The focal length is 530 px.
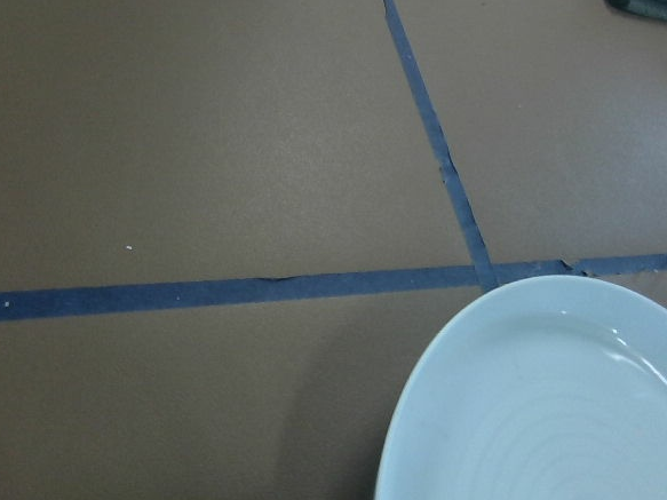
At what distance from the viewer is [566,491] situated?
19.2 cm

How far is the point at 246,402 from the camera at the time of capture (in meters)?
0.177

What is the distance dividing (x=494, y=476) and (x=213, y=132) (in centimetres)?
17.1

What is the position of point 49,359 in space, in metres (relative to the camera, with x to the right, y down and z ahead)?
(-0.086, 0.033, 0.162)

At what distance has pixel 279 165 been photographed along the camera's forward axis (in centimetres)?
22.6

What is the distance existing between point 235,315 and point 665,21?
1.397 feet

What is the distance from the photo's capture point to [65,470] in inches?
5.91

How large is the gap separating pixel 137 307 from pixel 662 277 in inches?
10.03

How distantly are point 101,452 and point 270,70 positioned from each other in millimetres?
176

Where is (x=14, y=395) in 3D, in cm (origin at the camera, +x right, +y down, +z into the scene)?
(-9.3, 4.2, 15.4)

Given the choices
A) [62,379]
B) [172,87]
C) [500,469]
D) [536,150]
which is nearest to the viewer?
[62,379]

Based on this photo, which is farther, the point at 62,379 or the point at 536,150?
the point at 536,150

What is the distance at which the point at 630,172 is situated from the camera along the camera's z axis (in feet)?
1.006

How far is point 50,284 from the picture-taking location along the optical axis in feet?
0.567

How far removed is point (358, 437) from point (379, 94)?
0.545 feet

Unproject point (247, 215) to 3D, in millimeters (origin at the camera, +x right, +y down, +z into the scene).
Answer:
(-34, -13, 209)

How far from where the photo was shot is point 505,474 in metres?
0.186

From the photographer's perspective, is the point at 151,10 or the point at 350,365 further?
the point at 151,10

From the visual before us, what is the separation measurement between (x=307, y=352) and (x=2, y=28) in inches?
6.90

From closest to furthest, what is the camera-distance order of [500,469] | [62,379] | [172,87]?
[62,379]
[500,469]
[172,87]

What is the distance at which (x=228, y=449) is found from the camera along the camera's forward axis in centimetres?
16.8

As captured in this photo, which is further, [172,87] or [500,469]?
[172,87]

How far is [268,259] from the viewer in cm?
20.3
